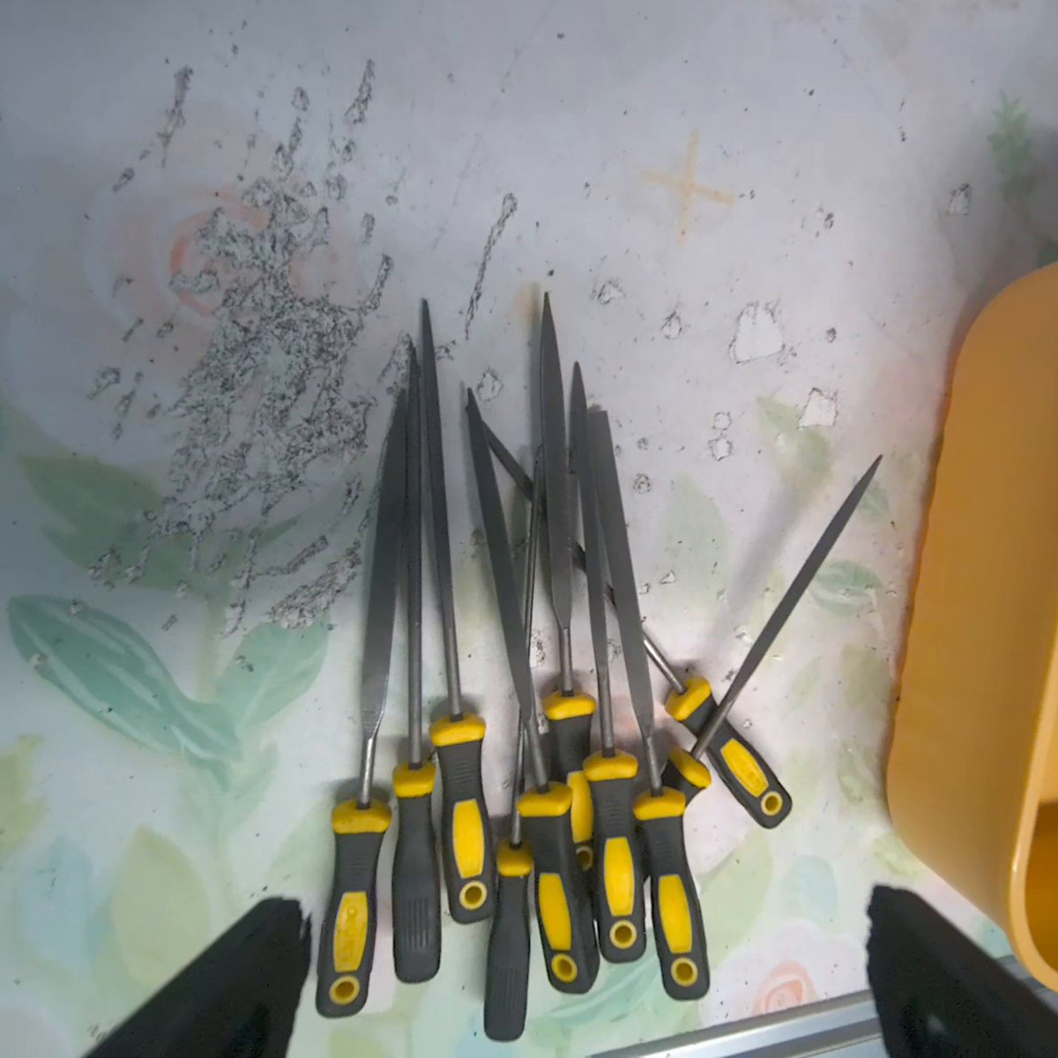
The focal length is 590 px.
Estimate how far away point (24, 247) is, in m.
0.14
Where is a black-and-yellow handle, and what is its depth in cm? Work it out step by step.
Position in the image: (465, 824)
Edges: (457, 717), (470, 922)
Size in pixels = sqrt((470 - 457)^2 + (922 - 717)^2) = 205 px
Real size: about 6.0 cm
Depth = focal length * real size / size in pixels = 590 * 6.0 / 205 = 17.3 cm
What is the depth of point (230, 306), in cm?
15.6
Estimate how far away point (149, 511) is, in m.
0.16
